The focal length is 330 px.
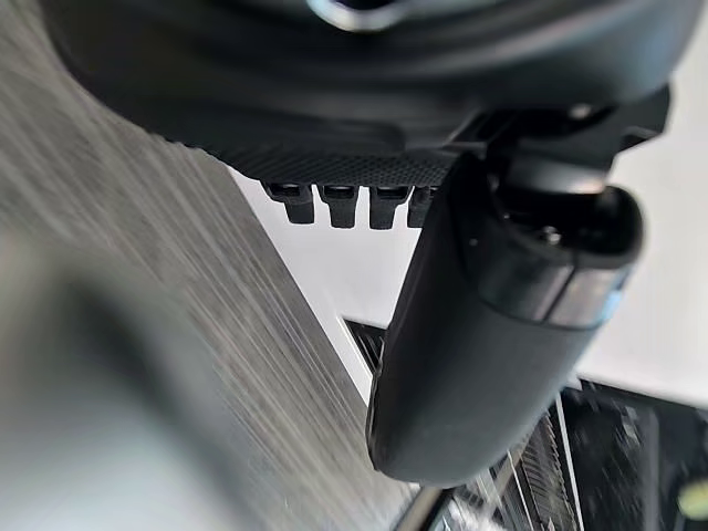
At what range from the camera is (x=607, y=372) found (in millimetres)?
326

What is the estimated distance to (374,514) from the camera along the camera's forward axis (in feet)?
3.16

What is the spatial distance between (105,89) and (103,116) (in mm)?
627

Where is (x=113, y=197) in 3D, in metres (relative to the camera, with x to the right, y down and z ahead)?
(-0.402, -0.131, 0.512)

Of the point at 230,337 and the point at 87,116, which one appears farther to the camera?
the point at 230,337

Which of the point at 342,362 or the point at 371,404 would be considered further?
the point at 342,362

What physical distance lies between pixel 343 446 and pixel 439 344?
927 mm

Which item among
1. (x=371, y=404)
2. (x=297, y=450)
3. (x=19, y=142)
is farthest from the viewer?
(x=297, y=450)

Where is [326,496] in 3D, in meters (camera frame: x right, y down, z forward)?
(-0.112, 0.549, 0.840)

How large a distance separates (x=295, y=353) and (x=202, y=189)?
1.278 ft

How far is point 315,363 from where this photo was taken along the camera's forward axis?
31.22 inches

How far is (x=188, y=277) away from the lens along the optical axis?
0.59 metres

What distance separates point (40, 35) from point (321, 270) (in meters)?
0.52

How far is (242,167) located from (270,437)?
76.9 centimetres

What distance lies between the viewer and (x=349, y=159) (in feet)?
0.24

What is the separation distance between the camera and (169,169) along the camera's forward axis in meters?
0.56

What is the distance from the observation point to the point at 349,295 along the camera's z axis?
595 mm

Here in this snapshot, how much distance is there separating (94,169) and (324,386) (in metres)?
0.61

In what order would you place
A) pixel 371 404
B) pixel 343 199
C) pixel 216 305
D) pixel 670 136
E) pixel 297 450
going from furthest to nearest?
pixel 297 450 → pixel 216 305 → pixel 670 136 → pixel 343 199 → pixel 371 404

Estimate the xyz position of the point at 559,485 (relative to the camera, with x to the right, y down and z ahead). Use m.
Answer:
(0.287, 0.311, 0.502)

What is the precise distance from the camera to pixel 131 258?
0.53 m

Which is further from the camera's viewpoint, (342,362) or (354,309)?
(342,362)

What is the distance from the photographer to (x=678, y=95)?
181mm
